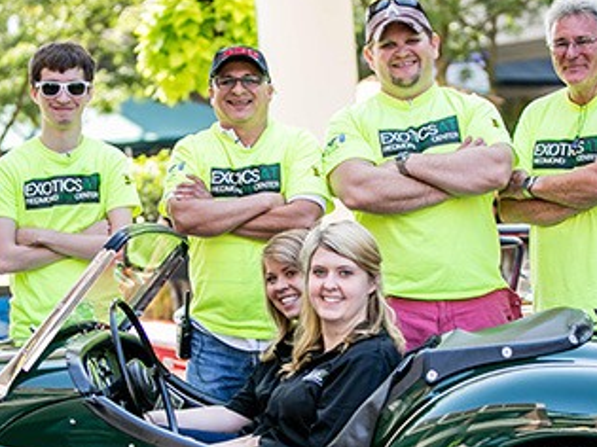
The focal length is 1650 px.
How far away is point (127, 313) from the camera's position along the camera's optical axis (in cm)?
534

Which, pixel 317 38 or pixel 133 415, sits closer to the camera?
pixel 133 415

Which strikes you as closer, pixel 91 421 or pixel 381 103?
pixel 91 421

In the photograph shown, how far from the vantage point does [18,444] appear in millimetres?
4601

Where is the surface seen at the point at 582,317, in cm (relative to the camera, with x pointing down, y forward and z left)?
(28, 492, -85)

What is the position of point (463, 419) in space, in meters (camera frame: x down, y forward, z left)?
(0.52, 4.40, -0.44)

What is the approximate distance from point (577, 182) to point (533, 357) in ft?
4.60

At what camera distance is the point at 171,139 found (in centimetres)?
2817

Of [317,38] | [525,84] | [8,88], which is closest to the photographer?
[317,38]

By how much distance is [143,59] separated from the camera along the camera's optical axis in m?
14.6

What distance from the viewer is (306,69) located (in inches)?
371

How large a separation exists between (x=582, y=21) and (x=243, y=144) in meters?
1.33

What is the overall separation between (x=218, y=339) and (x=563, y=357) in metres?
1.77

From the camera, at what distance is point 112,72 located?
24.2 m

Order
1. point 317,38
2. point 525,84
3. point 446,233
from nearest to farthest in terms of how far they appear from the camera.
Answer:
point 446,233 → point 317,38 → point 525,84

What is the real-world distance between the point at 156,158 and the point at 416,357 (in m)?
10.7

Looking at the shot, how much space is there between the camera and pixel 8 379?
15.4 feet

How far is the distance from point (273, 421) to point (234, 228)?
3.80 feet

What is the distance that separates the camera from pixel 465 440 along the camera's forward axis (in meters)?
4.37

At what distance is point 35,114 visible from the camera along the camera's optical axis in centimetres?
2417

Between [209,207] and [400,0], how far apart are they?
3.33 feet

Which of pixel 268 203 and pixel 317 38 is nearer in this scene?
pixel 268 203

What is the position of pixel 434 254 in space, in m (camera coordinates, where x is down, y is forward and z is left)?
(0.11, 5.80, -0.48)
